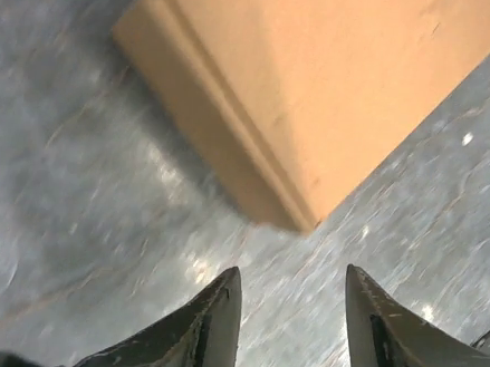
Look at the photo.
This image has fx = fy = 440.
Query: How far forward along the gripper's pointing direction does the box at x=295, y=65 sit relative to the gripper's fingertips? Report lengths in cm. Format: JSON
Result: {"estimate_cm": 4.8}
